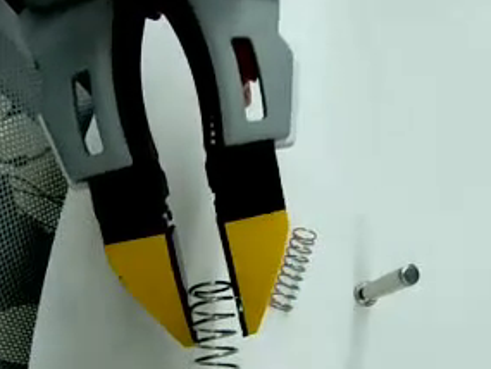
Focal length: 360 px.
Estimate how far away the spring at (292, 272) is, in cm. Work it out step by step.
Actual size ≈ 5.6 cm
Edges: (280, 310), (307, 228)
Apparent size = sqrt((307 - 280)^2 + (310 - 228)^2) = 86 px
Depth = focal length * actual size / apparent size = 360 * 5.6 / 86 = 23.4 cm
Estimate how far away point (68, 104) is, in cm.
10.0
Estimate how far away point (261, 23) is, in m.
0.098
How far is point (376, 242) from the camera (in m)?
0.234
